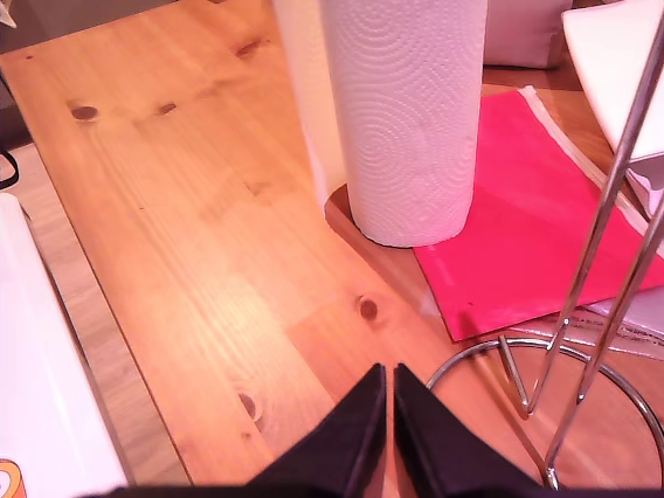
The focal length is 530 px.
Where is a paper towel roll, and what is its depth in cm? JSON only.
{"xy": [405, 47], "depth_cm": 27.9}
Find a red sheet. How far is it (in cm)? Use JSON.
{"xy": [504, 272], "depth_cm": 36.4}
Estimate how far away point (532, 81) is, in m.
0.536
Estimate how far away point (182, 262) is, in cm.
39.2
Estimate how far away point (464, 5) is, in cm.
27.3
